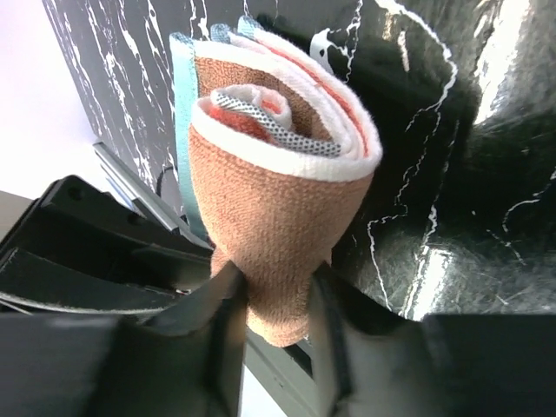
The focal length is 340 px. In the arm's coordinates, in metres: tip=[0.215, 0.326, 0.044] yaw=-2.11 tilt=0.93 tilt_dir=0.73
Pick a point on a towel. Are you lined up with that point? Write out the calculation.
Towel: at (284, 149)
Spot straight below the gripper: (331, 226)
Offset right in the image ≈ 0.023 m, after correcting for the viewing angle (in raw pixels, the point is left of the landing spot)
Offset up in the image ≈ 0.064 m
Image right, in the arm's axes = (cos(yaw), sin(yaw)) = (cos(-2.11), sin(-2.11)) = (-0.513, -0.858)
Image up, in the arm's axes = (-sin(yaw), cos(yaw)) = (0.858, -0.513)
Move = offset right · image right + offset up · image up = 0.023 · (-0.513, -0.858) + 0.064 · (0.858, -0.513) = (0.043, -0.053) m
Goal = tip + move = (0.215, 0.326) + (0.043, -0.053) = (0.258, 0.273) m
Length of the move = √(0.043² + (-0.053)²) = 0.068 m
Lined up (within 0.02 m)? 0.068 ≥ 0.02, so no
